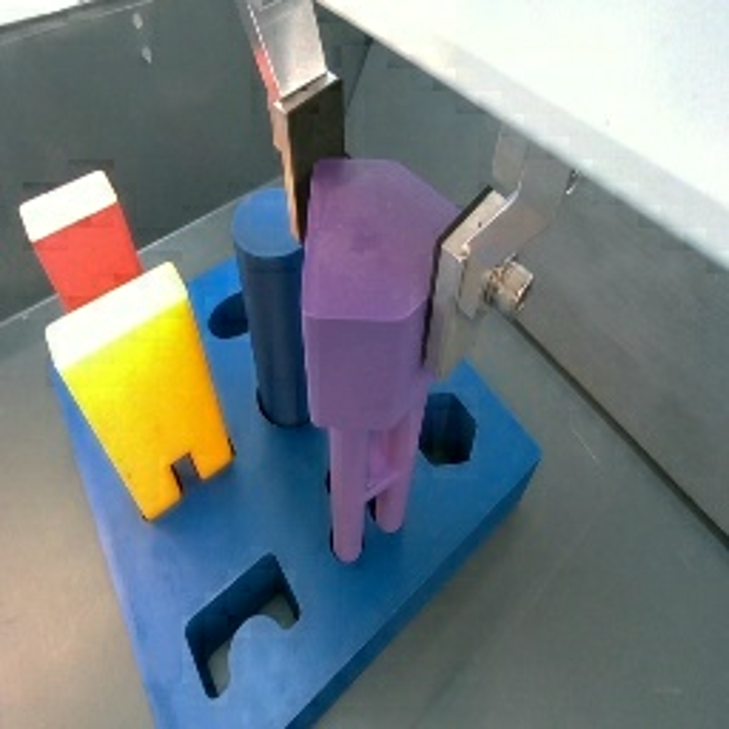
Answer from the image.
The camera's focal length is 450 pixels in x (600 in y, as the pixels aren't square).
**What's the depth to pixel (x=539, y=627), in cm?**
Its depth is about 26.8 centimetres.

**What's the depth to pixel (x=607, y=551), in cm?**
Its depth is about 29.2 centimetres.

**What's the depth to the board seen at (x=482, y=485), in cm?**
Its depth is about 25.8 centimetres.

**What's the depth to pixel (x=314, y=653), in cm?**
Its depth is about 21.3 centimetres.

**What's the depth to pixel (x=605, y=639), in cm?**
Its depth is about 26.6 centimetres.

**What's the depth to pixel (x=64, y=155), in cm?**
Its depth is about 36.0 centimetres.

